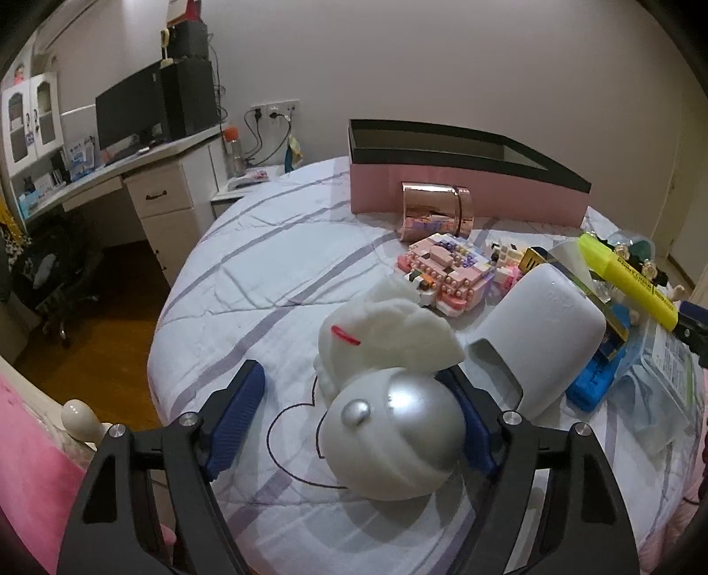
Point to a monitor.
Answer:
[132,115]

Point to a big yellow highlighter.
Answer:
(628, 279)

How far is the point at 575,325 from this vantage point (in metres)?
0.07

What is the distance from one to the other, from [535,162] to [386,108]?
3.487ft

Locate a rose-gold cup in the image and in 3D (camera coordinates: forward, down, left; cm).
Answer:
(436, 212), at (17.3, -5.3, -6.0)

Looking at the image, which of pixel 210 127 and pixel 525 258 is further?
pixel 210 127

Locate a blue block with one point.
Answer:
(598, 380)

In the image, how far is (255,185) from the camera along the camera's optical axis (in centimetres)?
104.6

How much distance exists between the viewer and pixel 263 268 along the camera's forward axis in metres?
0.17

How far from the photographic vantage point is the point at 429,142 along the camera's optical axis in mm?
377

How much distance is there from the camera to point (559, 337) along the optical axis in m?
0.08

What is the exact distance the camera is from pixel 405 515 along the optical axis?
67 mm

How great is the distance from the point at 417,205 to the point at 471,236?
0.199ft

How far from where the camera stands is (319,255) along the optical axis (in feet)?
0.59

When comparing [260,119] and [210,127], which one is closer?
[210,127]

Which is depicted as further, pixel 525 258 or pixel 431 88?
pixel 431 88

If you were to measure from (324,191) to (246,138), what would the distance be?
1.21 metres

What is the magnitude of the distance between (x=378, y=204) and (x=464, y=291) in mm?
126

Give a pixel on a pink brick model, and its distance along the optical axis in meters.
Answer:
[442, 269], 0.136 meters

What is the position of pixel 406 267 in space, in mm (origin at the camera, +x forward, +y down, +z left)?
(149, -13, -33)

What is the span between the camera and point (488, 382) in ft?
0.34

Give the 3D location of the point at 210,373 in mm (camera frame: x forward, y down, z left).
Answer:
(111, 38, 63)

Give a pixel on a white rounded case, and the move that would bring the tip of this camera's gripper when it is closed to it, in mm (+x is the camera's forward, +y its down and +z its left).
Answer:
(544, 341), offset (-47, -16, -75)
